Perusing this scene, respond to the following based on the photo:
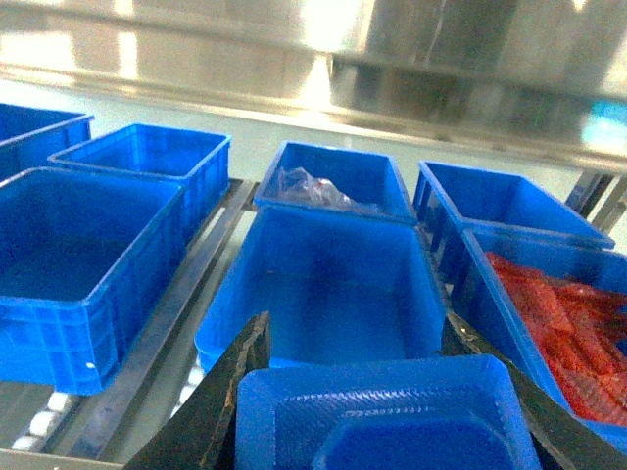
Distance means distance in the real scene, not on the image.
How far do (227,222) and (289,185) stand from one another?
0.619ft

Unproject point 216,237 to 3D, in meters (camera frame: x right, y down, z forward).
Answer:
(-0.259, -0.018, 0.964)

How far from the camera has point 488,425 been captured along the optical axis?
0.215ft

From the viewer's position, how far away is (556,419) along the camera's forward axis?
62mm

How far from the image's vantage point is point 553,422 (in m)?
0.062

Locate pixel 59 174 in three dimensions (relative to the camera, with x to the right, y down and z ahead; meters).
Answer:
(-0.550, -0.147, 0.821)

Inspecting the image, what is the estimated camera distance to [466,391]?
0.069m

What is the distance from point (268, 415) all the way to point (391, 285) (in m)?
0.803

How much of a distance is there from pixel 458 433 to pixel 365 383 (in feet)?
0.057

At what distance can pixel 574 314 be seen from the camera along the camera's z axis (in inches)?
28.73

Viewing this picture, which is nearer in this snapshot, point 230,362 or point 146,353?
point 230,362

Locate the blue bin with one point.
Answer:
[333, 285]

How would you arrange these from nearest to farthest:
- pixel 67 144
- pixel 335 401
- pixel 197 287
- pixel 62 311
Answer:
pixel 335 401, pixel 62 311, pixel 197 287, pixel 67 144

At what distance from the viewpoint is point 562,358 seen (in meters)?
0.620

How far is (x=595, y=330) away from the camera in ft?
2.435

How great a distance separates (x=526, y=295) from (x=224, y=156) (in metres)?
0.879

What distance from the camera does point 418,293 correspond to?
2.219 feet

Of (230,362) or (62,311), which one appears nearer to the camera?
(230,362)
